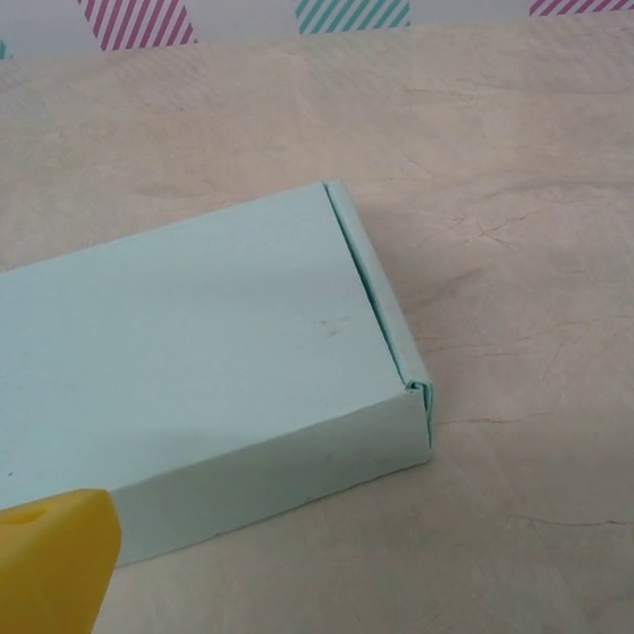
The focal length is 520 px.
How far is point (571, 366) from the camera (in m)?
0.184
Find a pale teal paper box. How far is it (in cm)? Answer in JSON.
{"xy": [217, 369], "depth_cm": 15.1}
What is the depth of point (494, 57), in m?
0.331
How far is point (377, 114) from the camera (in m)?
0.305
